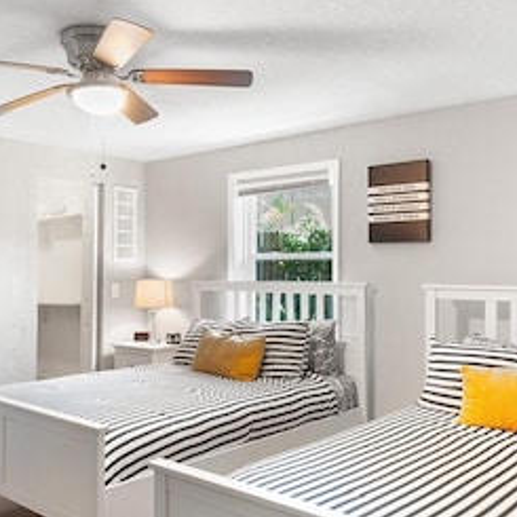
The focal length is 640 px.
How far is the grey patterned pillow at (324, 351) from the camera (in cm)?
405.9
